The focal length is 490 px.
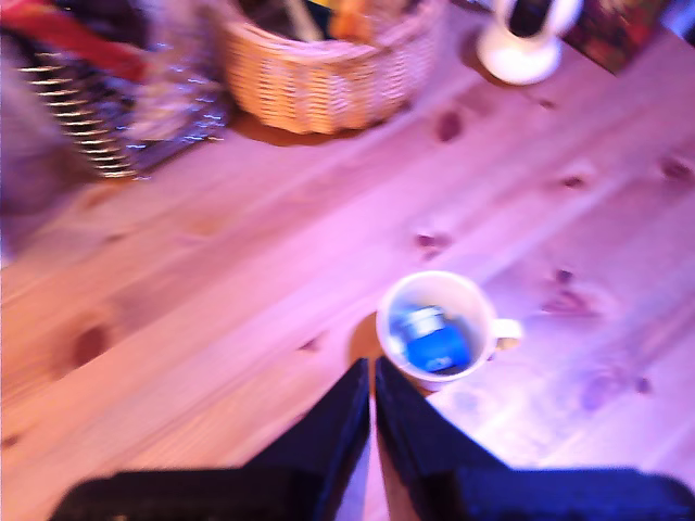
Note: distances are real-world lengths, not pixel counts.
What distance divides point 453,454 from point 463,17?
60.5 centimetres

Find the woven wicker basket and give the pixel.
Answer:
(325,75)

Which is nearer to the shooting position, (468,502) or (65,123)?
(468,502)

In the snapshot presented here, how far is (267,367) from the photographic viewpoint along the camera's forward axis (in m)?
0.418

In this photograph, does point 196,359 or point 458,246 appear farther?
point 458,246

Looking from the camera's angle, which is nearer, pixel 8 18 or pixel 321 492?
pixel 321 492

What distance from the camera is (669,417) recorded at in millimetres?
400

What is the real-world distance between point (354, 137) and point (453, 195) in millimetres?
120

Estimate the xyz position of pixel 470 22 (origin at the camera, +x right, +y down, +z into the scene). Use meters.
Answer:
(0.145, -0.280, 0.580)

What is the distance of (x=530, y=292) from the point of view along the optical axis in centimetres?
44.5

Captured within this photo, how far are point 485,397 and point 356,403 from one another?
33.3 centimetres

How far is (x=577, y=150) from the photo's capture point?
0.507 m

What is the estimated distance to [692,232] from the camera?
468 millimetres

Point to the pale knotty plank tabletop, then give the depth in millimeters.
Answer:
[217,316], 436 millimeters

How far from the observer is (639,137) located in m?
0.513

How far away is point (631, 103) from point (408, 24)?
0.279m

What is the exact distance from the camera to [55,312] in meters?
0.438

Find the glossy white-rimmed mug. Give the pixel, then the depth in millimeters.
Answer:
(437, 334), 373 millimeters

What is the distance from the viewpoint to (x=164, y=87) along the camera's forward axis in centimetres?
42.2

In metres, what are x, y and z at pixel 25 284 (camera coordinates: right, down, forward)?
(-0.290, 0.022, 0.448)
